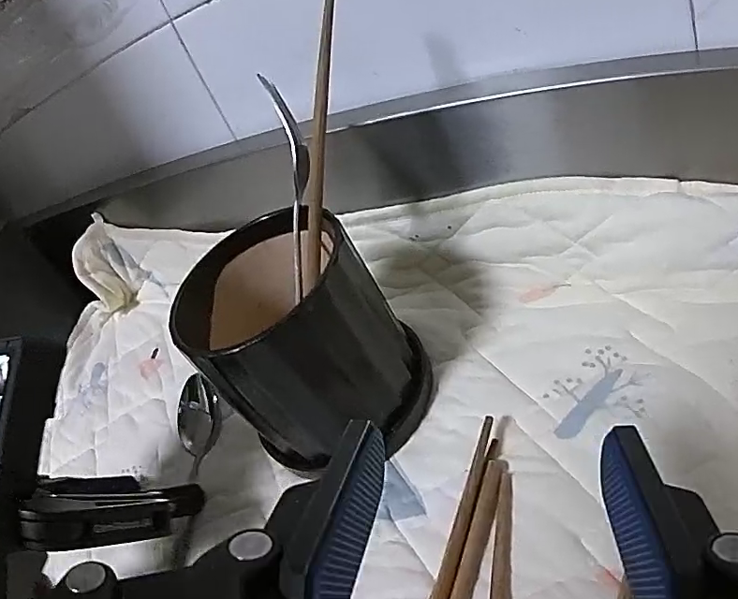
**Question:** Could you estimate how far the spot at <221, 410> is from the camera?
**Answer:** About 38.9 centimetres from the camera.

**Question:** Could you estimate how far the spot at <261, 310> is from the camera?
**Answer:** About 33.9 centimetres from the camera.

**Question:** Could you estimate how far the spot at <450, 273> is from the camera?
**Answer:** About 38.2 centimetres from the camera.

**Question:** Could you estimate how far the spot at <154, 534> is from the camera?
**Answer:** About 27.1 centimetres from the camera.

**Question:** Could you estimate how far the spot at <393, 98> is from the camera?
**Answer:** About 35.7 centimetres from the camera.

